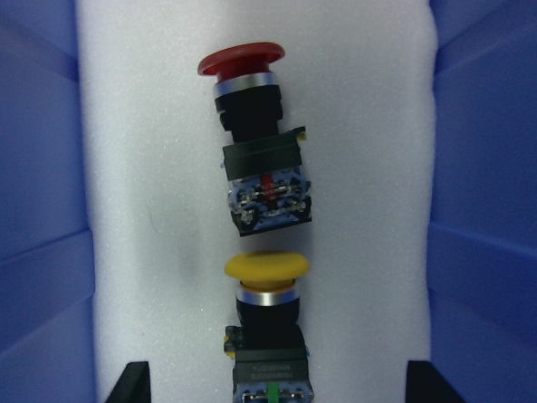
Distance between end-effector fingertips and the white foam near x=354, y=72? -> 140 mm
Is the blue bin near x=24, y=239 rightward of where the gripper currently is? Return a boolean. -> false
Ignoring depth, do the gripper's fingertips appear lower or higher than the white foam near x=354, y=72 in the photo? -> lower
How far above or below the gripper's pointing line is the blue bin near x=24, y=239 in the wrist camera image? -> 50 mm up
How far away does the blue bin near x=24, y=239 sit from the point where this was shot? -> 158 mm
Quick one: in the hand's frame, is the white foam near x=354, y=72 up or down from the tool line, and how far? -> 122 mm up
